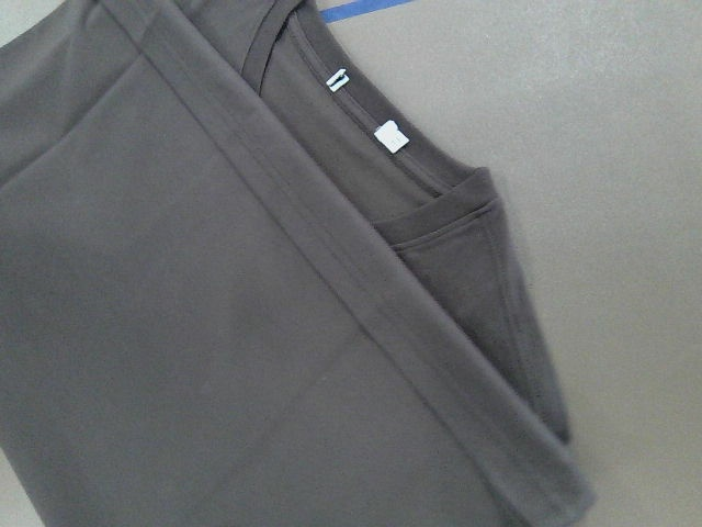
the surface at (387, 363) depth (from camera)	11 inches
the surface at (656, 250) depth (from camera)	10 inches
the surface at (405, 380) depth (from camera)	11 inches
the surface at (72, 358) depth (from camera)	14 inches
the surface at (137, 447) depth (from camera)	13 inches
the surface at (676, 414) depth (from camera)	10 inches
